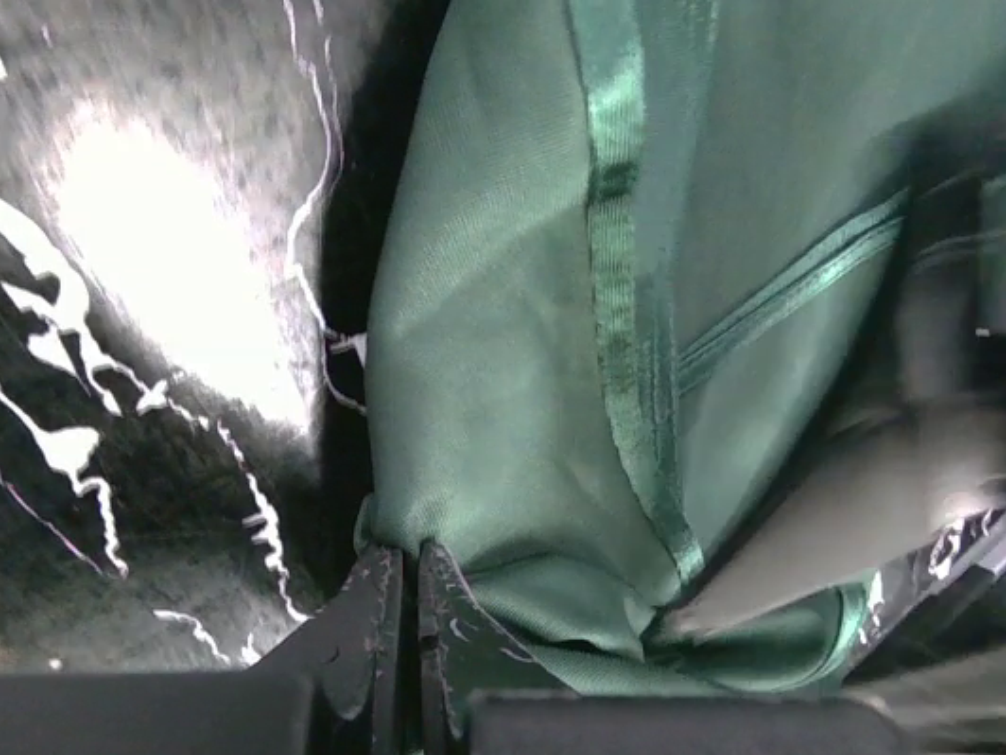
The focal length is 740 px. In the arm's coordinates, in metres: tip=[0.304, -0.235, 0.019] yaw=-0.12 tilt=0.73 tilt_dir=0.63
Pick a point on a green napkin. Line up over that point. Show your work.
Green napkin: pixel (519, 377)
Where the gripper would land: (416, 556)
Gap right in the image ≈ 0.027 m
Gap up in the image ≈ 0.033 m
Image right, in the arm's axes = (cos(yaw), sin(yaw)) = (cos(-0.12), sin(-0.12)) = (0.993, -0.120)
Image up, in the arm's axes = (-sin(yaw), cos(yaw)) = (0.120, 0.993)
Move = gap right · image right + gap up · image up = 0.027 · (0.993, -0.120) + 0.033 · (0.120, 0.993) = (0.031, 0.030) m
Target = tip + move = (0.304, -0.235) + (0.031, 0.030) = (0.335, -0.205) m
Length of the move = √(0.031² + 0.030²) = 0.043 m
Already lined up (within 0.02 m)? 0.043 ≥ 0.02, so no
